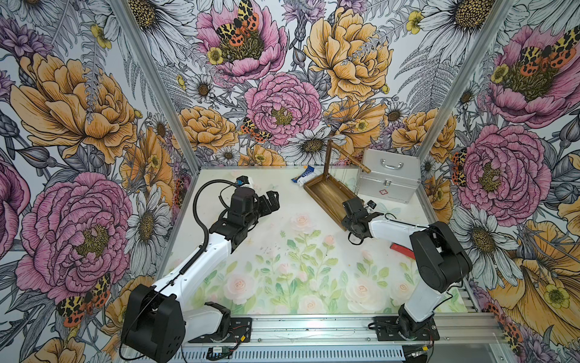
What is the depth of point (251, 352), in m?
0.72
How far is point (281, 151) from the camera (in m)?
1.20
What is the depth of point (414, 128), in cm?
110.8
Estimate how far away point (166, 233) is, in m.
1.01
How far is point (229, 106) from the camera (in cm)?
100.8
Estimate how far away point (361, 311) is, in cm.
79.6
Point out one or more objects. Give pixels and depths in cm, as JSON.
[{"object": "white blue toothpaste tube", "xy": [306, 175], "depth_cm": 115.8}, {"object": "aluminium front rail", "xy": [306, 330], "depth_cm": 76.9}]
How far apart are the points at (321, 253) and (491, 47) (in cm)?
94.9
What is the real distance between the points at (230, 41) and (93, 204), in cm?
67.8
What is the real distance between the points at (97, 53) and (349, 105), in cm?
87.5
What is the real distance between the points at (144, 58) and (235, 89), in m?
0.33
